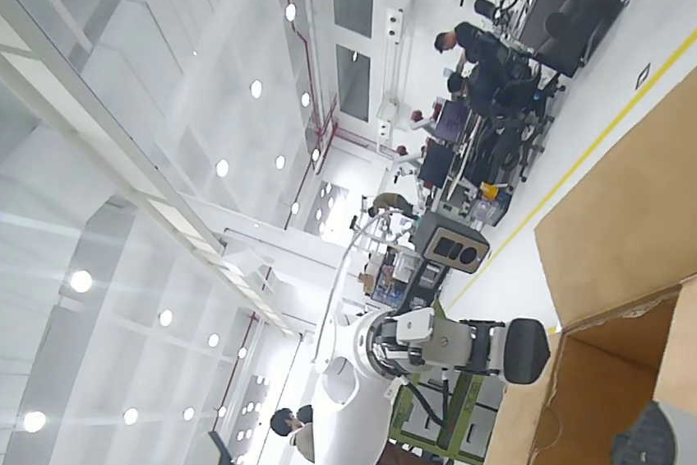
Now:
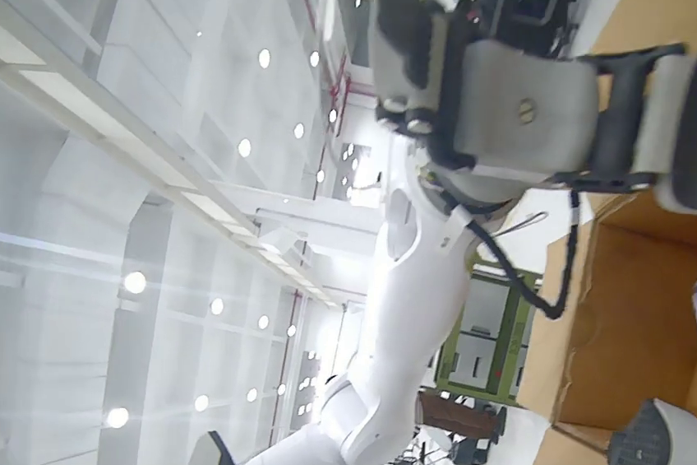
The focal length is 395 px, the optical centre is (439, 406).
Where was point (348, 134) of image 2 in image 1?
[328, 174]
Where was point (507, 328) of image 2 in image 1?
[463, 386]
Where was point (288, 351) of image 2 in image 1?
[236, 373]
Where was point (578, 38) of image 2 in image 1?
[556, 128]
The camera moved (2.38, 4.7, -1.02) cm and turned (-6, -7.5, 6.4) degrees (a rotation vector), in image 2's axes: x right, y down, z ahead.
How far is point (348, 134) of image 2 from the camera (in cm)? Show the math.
Match in image 1: (328, 174)
Lens distortion: too large to triangulate
Depth ≈ 632.1 cm
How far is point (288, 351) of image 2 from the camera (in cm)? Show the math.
Match in image 1: (236, 373)
Lens distortion: small
Without the rotation = (236, 373) rotated by (6, 7.5, -6.4) degrees = (291, 353)
Disparity in x = 291 - 288 = 3 px, too small to triangulate
Depth ≈ 676.5 cm
